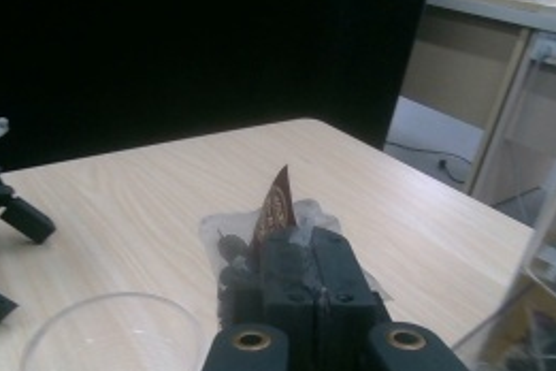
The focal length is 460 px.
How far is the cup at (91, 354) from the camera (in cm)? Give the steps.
Real size ~ 11.0 cm
Opposite edges: (23, 361), (201, 345)
Size in the image = sqrt((201 - 23)**2 + (361 - 345)**2) = 179 px
Depth = focal length * real size / size in the image = 460 * 11.0 / 179 = 28.3 cm
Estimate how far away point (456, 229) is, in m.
0.455
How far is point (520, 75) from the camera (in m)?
1.445
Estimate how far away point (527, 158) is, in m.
1.676
